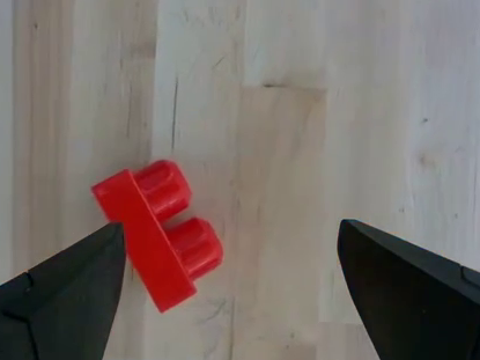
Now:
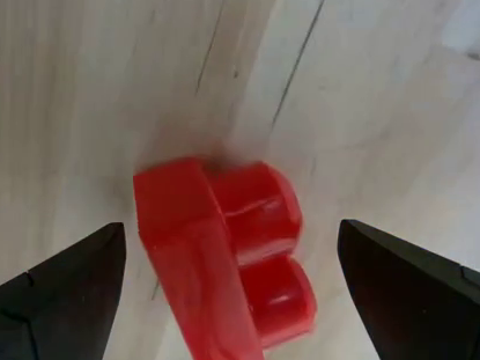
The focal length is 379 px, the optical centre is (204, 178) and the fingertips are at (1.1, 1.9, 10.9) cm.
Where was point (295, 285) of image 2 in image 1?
[203, 233]
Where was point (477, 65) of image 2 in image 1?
[271, 89]
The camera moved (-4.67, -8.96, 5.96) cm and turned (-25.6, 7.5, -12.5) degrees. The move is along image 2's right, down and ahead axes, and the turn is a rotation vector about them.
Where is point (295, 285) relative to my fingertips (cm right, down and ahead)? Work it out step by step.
Match in image 1: (203, 233)
Lens distortion: small
Corrected for the turn = (203, 233) rotated by (25.6, -7.5, 12.5) degrees = (158, 53)
Disparity in y = 53 − 285 = -232 px
Pixels from centre = 53 − 178 = -125 px
Depth = (focal length × move down − pixels from centre × move ahead) / disparity = (379 × (-8.96) − (-125) × 5.96) / (-232) = (-3395.84 − (-745)) / (-232) = -2650.84 / (-232) = 11.4 cm
Right of the camera = (x − centre x) × depth / focal length = (295 − 204) × 11.4 / 379 = 2.7 cm
Down from the camera = (y − centre y) × depth / focal length = (285 − 178) × 11.4 / 379 = 3.2 cm
From the fingertips = (right, down, depth) − fingertips = (2.7, 3.2, 11.4) − (1.1, 1.9, 10.9) = (1.6, 1.3, 0.5) cm
Is that point where the fingertips would close? maybe
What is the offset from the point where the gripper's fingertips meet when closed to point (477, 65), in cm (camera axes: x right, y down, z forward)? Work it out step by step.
Match in image 1: (271, 89)
Lens distortion: small
Corrected for the turn = (271, 89) rotated by (25.6, -7.5, 12.5) degrees = (272, -104)
Disparity in x = 272 − 477 = -205 px
Pixels from centre = 272 − 204 = 68 px
Depth = (focal length × move right − pixels from centre × move ahead) / disparity = (379 × (-4.67) − 68 × 5.96) / (-205) = (-1769.93 − 405.28) / (-205) = -2175.21 / (-205) = 10.6 cm
Right of the camera = (x − centre x) × depth / focal length = (477 − 204) × 10.6 / 379 = 7.6 cm
Down from the camera = (y − centre y) × depth / focal length = (65 − 178) × 10.6 / 379 = -3.2 cm
From the fingertips = (right, down, depth) − fingertips = (7.6, -3.2, 10.6) − (1.1, 1.9, 10.9) = (6.5, -5.1, -0.3) cm
Is that point where the fingertips would close? no
